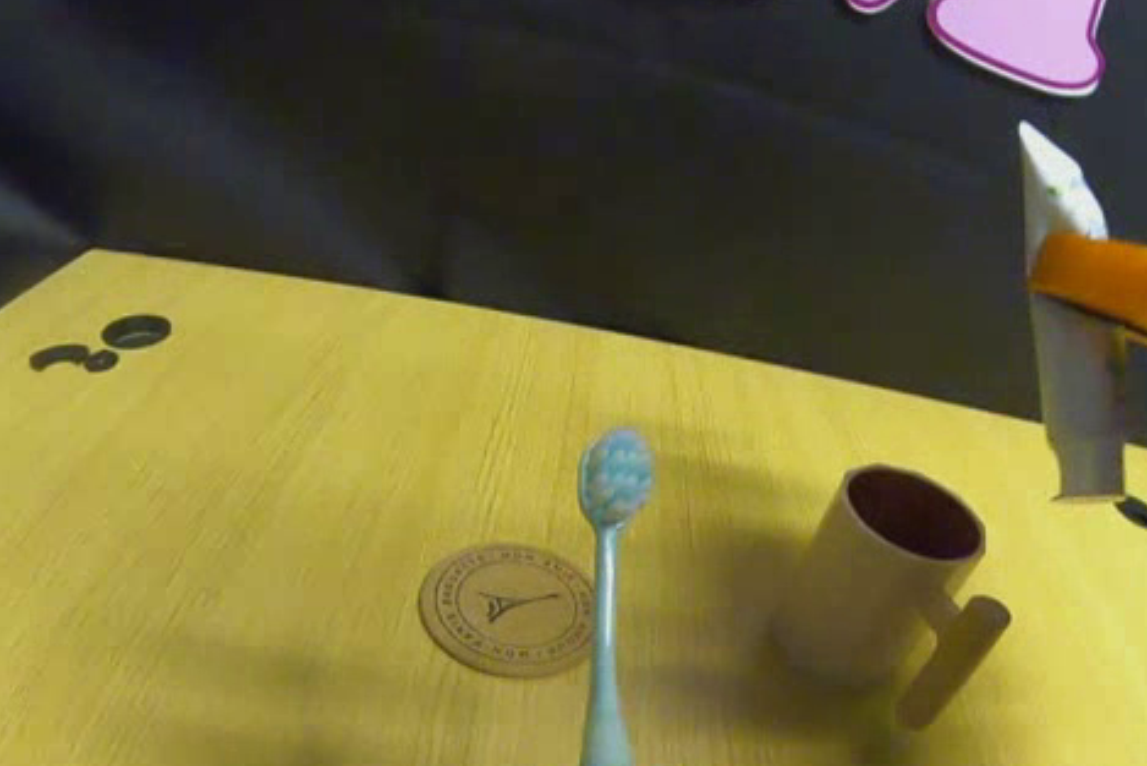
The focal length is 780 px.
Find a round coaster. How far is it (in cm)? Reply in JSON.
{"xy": [502, 593], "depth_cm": 37.6}
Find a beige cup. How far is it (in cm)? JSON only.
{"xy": [893, 549], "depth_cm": 31.1}
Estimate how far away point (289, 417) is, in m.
0.46
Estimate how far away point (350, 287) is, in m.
0.61
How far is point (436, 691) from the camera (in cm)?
31.6
